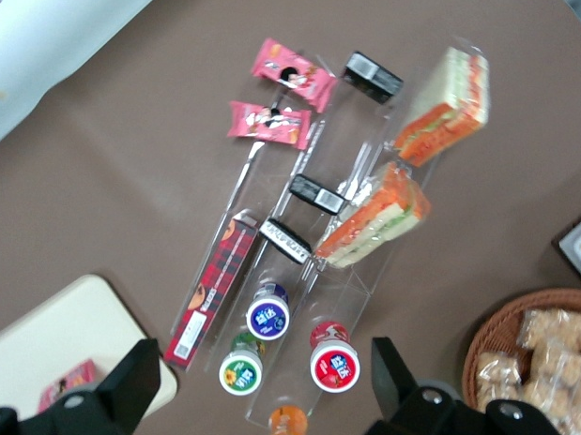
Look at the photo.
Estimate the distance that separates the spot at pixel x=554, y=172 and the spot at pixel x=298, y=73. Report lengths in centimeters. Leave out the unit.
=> 46
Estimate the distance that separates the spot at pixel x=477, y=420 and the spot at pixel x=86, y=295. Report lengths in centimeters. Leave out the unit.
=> 68
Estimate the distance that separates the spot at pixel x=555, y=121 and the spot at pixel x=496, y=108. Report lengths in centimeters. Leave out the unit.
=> 10
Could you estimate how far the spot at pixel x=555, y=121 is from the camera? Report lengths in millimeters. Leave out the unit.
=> 591
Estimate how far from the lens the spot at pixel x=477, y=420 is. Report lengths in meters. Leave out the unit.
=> 0.09
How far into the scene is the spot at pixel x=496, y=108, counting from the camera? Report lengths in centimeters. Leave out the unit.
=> 59
